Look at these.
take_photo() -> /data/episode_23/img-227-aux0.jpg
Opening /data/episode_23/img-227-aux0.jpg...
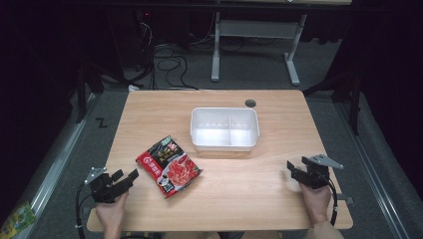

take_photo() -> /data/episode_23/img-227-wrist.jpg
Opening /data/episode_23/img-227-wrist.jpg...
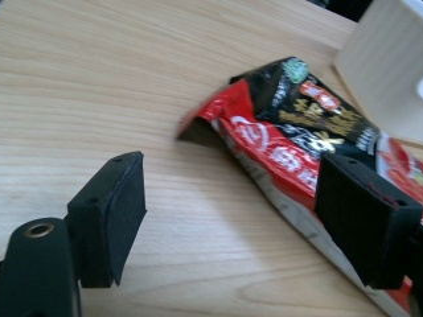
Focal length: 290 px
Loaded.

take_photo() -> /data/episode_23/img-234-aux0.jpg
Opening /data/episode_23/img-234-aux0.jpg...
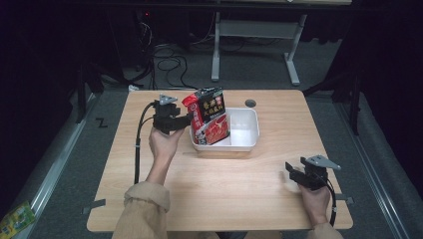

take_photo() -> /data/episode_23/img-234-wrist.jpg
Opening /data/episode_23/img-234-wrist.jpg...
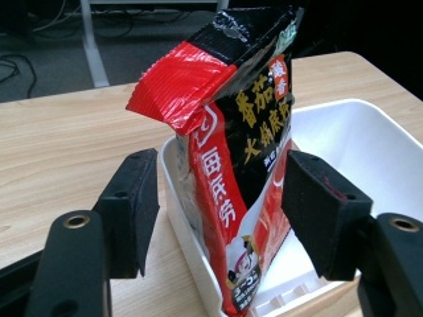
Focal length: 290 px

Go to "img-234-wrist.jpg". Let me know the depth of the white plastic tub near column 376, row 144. 31.0 centimeters
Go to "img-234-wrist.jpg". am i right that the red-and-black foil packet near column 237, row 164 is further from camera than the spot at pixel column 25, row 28 no
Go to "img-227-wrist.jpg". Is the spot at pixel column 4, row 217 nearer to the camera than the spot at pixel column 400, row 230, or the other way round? the spot at pixel column 400, row 230
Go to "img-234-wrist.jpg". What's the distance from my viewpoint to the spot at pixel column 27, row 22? 125.6 centimeters
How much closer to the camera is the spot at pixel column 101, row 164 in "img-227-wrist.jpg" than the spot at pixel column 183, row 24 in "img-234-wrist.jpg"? 180.6 centimeters
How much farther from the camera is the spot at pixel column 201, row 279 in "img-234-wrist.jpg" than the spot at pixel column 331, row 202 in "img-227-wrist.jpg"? 10.7 centimeters
